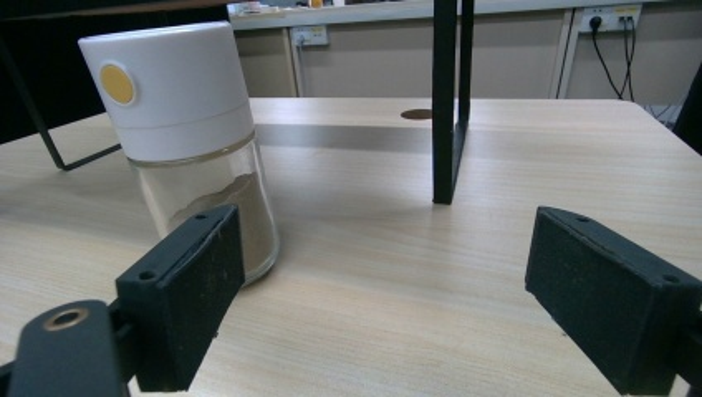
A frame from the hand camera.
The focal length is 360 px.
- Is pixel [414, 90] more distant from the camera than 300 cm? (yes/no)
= No
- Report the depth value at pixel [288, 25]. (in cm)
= 157.7
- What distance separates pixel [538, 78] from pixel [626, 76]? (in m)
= 0.292
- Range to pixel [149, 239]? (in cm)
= 29.2
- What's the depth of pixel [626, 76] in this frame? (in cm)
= 131.0
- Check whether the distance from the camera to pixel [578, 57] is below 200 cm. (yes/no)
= Yes
